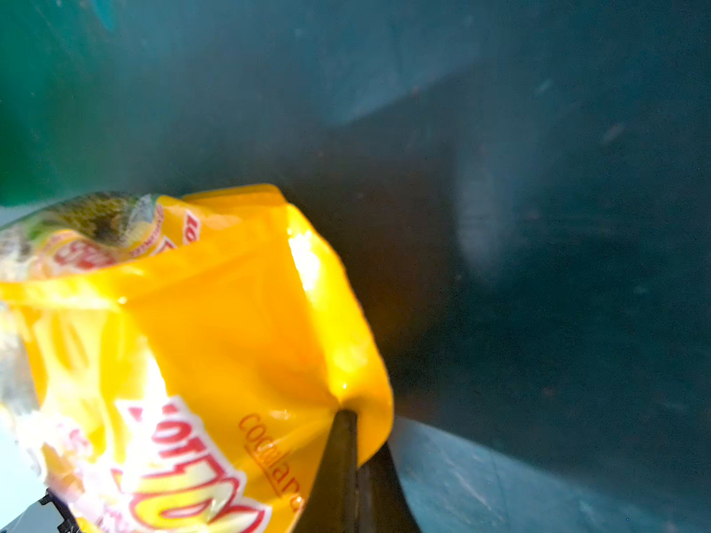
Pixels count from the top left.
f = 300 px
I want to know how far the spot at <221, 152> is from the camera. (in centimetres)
Approximately 8.4 cm.
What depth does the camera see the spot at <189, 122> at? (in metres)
Maybe 0.085 m.
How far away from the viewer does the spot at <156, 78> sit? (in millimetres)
Roughly 84 mm.
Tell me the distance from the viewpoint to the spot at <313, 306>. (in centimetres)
The spot at <313, 306> sits about 7.6 cm away.
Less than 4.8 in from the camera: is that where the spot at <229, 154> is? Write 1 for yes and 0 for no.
1
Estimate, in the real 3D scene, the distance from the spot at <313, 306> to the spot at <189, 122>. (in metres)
0.063 m or so.
